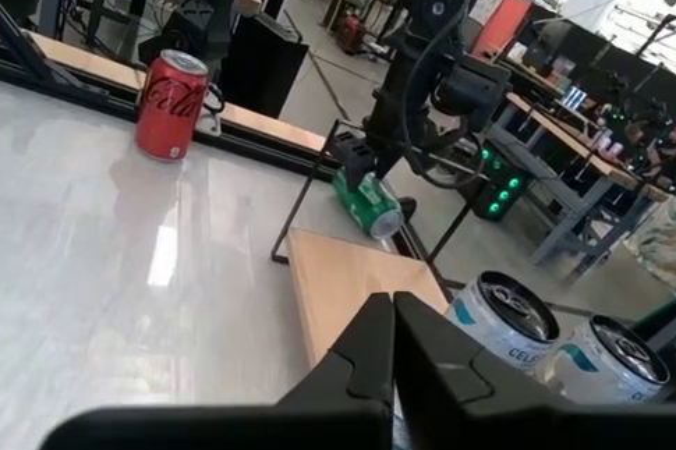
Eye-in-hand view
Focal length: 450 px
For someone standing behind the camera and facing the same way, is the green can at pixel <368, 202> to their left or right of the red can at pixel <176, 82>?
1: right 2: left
1
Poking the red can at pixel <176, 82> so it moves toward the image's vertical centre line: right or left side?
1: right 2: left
2
